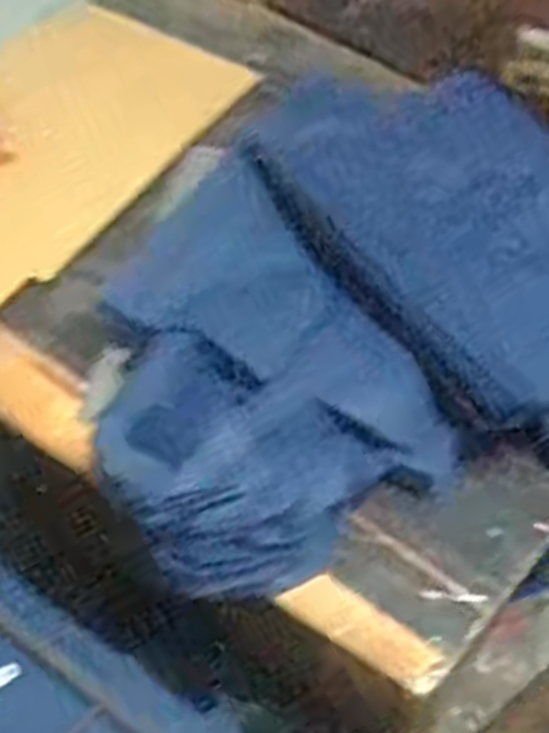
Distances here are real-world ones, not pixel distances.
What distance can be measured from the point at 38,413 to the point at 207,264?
7.22 inches

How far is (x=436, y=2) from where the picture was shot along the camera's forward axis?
1.08 metres

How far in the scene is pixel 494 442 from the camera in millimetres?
809

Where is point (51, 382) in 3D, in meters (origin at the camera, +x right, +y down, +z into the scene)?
(-0.170, 0.014, 0.882)

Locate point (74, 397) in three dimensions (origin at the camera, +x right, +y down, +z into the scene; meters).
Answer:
(-0.152, 0.025, 0.873)

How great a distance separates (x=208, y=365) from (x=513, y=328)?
0.753 feet

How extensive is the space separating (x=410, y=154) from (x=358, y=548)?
0.36 metres

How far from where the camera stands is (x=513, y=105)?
1052 millimetres

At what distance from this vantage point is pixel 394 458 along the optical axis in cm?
79.5

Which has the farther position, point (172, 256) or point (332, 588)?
point (172, 256)

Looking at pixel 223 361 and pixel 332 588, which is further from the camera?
pixel 223 361

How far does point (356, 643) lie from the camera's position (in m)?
0.73

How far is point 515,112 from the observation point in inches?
40.92

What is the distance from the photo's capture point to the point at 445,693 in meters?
1.48

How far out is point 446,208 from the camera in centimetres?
92.0

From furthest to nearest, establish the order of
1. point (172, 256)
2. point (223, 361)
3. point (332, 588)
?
point (172, 256) → point (223, 361) → point (332, 588)

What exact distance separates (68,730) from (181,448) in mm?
211

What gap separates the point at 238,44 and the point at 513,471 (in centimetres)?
57.0

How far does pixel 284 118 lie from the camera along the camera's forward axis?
104.4cm

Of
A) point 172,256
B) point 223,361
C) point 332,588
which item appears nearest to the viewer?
point 332,588

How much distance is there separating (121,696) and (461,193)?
0.49 m

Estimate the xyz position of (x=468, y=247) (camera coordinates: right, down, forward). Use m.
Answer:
(0.150, -0.089, 0.894)
